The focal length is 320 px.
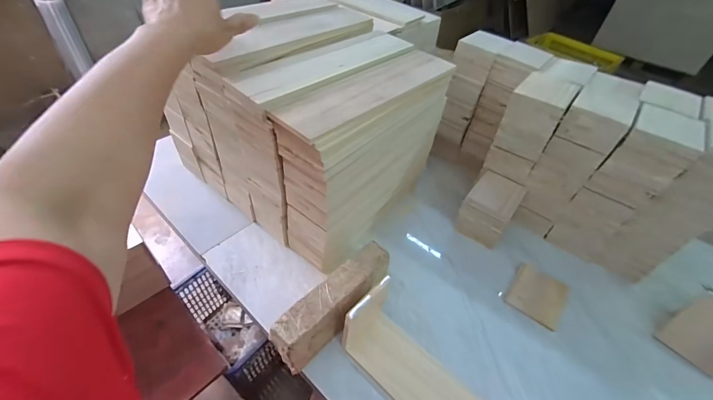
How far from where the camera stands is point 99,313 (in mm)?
167

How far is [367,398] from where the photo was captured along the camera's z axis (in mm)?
453

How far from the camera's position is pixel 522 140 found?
60.7 centimetres

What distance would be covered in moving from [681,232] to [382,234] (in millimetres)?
505

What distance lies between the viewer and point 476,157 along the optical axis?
0.827 meters

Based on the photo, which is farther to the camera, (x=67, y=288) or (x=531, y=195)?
(x=531, y=195)

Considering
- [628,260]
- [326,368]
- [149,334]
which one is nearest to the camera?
[326,368]

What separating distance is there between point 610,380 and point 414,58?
1.997 feet

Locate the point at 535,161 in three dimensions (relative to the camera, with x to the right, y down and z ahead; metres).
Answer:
(0.346, -0.074, 0.614)

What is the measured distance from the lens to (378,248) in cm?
52.1

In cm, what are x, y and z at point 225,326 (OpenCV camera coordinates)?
(-49.0, 47.1, 118.7)

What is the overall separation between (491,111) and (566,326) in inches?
18.48

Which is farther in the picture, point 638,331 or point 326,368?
point 638,331

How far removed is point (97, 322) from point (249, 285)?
426 millimetres

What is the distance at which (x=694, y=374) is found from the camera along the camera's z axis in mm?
515

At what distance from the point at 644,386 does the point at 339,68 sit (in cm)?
69.0

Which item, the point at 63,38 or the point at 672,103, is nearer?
the point at 672,103

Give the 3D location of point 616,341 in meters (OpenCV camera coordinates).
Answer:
(0.440, 0.240, 0.538)

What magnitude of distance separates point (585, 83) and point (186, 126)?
77.0 cm

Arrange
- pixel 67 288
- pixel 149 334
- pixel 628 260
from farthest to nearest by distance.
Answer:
pixel 149 334, pixel 628 260, pixel 67 288

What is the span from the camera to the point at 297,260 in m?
0.614

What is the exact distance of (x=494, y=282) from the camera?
0.612 metres

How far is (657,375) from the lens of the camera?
50.9 centimetres
